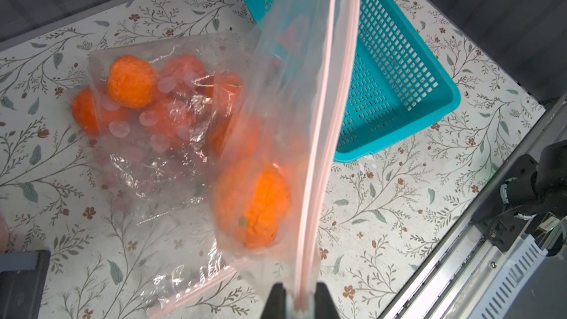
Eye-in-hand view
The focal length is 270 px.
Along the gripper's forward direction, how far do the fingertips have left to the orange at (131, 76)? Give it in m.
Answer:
0.293 m ahead.
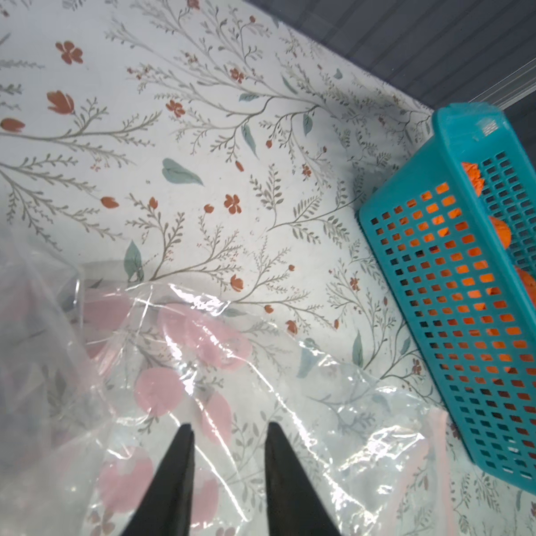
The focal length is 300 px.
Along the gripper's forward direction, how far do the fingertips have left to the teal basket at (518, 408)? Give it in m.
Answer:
0.107 m ahead.
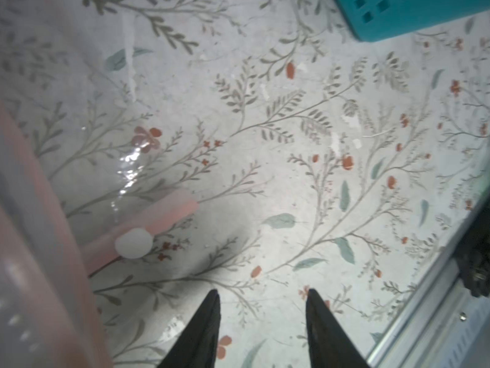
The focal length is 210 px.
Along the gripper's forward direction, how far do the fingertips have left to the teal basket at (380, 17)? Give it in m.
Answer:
0.112 m ahead.
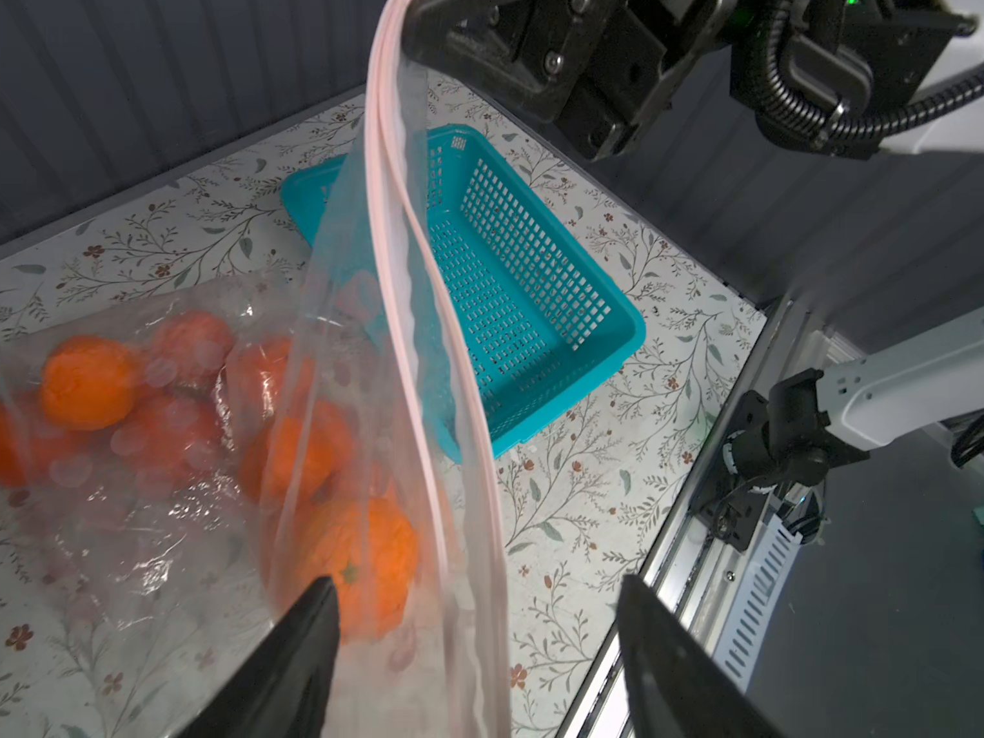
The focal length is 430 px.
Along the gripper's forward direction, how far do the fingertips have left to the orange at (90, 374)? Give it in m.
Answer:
0.214 m ahead.
